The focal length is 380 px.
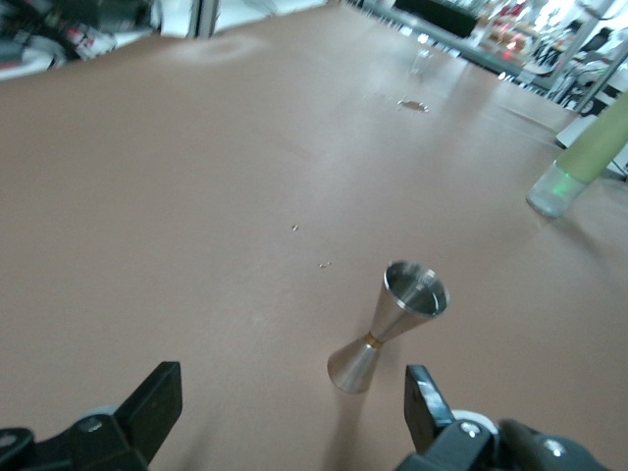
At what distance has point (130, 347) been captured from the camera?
28.3 cm

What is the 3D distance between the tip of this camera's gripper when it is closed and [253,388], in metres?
0.144

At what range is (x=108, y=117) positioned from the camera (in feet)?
1.584

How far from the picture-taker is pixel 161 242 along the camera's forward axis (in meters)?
0.366

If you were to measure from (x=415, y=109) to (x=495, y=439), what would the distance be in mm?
933

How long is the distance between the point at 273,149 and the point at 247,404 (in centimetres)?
38.0

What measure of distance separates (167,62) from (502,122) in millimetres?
945

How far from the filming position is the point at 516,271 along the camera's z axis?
0.548 meters

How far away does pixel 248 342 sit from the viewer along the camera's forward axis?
320 millimetres

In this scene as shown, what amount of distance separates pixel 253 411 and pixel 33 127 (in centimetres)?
39.6

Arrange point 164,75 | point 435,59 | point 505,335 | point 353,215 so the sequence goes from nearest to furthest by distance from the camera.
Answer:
point 505,335 → point 353,215 → point 164,75 → point 435,59

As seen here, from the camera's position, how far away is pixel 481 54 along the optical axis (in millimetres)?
2172

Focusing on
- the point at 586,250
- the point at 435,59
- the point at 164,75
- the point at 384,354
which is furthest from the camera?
the point at 435,59

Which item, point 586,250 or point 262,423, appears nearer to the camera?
point 262,423

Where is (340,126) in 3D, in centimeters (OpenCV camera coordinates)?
(4.5, -21.1, 70.8)

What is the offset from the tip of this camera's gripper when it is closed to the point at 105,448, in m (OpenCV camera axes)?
(-0.041, -0.011, -0.073)

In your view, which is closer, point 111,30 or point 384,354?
point 384,354

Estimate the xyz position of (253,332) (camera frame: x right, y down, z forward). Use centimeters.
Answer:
(-5.5, 8.0, 32.9)

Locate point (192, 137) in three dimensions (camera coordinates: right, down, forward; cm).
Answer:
(-16.8, -13.8, 51.4)

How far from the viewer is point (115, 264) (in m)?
0.330

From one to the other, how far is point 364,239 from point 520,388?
0.759ft

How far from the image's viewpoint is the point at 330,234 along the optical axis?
0.463 metres

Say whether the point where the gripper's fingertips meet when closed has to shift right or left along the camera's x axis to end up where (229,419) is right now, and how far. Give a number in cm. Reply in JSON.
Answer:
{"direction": "left", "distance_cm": 5.2}

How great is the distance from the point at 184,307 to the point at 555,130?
1.406 metres

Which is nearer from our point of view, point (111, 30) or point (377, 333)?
point (377, 333)

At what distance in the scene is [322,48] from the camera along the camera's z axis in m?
1.052

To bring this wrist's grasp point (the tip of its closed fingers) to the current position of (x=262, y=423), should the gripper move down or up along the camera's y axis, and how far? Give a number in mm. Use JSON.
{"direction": "down", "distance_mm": 72}
